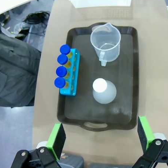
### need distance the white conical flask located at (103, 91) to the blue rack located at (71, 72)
About 16.0 centimeters apart.

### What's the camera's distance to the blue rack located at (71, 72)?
46.6 centimeters, roughly.

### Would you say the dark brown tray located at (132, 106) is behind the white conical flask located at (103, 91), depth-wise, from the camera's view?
yep

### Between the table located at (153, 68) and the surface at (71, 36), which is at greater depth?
The more distant is the surface at (71, 36).

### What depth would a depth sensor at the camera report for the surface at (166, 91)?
43.0 centimeters, roughly.

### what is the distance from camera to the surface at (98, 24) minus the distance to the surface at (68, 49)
8.3 centimeters more distance.

